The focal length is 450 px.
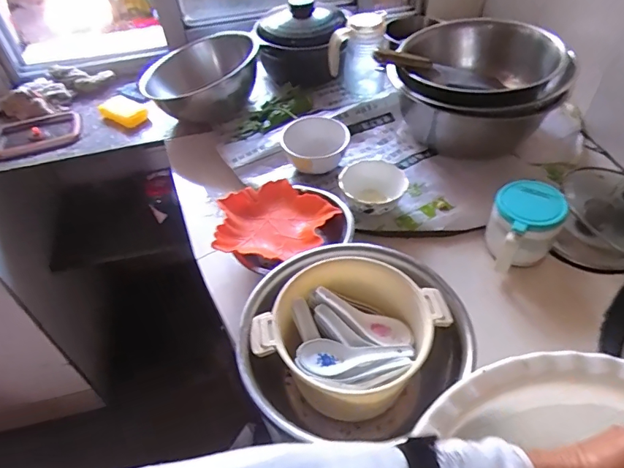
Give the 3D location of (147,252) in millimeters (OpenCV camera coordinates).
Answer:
(-457, 52, 1259)

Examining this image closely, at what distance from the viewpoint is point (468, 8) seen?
4.246 ft

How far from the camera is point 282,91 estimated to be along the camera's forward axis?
3.681 feet

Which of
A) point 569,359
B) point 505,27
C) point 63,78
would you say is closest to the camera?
point 569,359

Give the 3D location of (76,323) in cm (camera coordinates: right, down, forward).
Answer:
(-63.0, 23.9, 120.9)

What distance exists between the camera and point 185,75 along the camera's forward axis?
114.8cm

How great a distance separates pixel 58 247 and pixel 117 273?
0.534 ft

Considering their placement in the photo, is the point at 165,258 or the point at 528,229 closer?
the point at 528,229

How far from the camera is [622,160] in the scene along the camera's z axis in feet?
2.886

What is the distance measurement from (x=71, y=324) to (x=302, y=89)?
0.862 meters

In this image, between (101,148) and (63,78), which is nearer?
(101,148)

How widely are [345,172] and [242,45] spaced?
0.611m

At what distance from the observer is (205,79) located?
3.652 feet

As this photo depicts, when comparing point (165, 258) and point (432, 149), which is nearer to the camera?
point (432, 149)

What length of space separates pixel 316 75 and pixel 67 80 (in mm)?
683

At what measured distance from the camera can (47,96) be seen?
1131mm

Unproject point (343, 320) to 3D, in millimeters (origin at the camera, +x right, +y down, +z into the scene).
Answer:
(38, 105, 550)

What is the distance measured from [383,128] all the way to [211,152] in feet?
1.339

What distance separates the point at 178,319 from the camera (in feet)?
4.268

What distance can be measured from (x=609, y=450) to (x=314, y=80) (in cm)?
104.4

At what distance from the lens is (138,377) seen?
1.291 m

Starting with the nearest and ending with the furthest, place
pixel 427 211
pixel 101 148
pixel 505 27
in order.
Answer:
pixel 427 211 < pixel 505 27 < pixel 101 148

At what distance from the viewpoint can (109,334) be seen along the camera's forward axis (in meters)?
1.255
